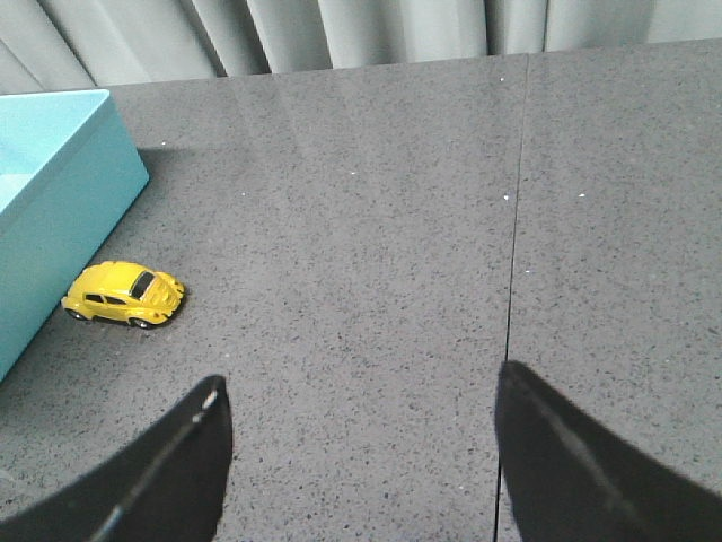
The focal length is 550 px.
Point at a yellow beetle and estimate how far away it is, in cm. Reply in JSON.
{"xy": [139, 296], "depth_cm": 43.9}
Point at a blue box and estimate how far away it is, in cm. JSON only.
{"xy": [73, 172], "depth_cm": 49.3}
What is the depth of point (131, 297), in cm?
43.7
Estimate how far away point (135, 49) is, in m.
0.73
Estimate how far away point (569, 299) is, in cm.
38.9
